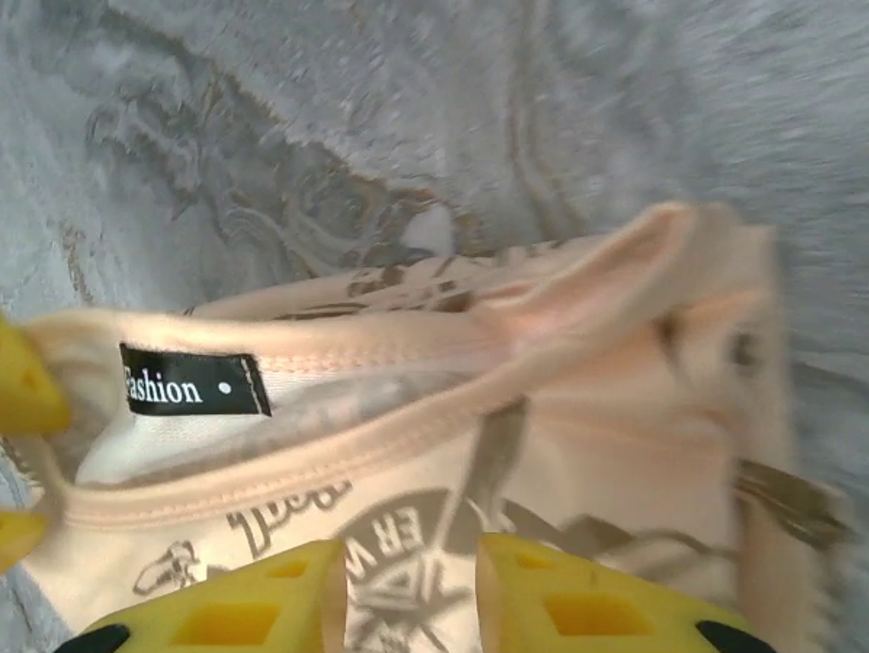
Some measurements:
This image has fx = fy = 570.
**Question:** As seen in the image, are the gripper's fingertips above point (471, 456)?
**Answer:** No.

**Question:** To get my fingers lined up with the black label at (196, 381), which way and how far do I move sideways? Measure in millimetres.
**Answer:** Left: 52 millimetres.

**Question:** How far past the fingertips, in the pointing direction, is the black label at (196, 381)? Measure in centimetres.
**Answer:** 5.4 centimetres.

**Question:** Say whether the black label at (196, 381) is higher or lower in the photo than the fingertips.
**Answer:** Higher.

